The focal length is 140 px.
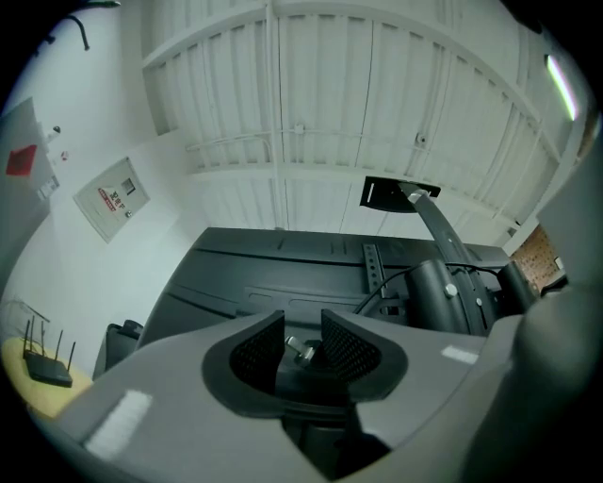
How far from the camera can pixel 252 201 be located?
1824 millimetres

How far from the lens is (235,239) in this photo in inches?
14.93

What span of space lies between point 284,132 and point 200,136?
994 millimetres

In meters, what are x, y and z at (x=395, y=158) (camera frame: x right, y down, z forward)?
(0.959, -0.825, 1.147)

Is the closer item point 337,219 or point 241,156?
point 241,156

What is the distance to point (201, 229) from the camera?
199.4 centimetres

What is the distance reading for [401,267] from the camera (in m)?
0.267

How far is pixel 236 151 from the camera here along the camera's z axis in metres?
1.335

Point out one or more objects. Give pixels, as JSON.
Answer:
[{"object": "small silver bolt", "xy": [299, 349]}]

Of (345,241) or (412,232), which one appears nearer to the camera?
(345,241)

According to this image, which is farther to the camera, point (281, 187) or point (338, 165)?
point (281, 187)

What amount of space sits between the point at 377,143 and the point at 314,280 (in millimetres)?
1476

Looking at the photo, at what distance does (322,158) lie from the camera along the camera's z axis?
130.5cm

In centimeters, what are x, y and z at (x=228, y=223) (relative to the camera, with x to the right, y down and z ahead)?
(-118.1, -29.7, 219.5)

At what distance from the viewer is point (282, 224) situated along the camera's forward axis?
6.609 ft

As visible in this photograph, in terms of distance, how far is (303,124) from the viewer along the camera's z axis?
1.084 meters

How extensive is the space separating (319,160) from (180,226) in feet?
6.007

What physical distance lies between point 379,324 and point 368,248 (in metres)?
0.228
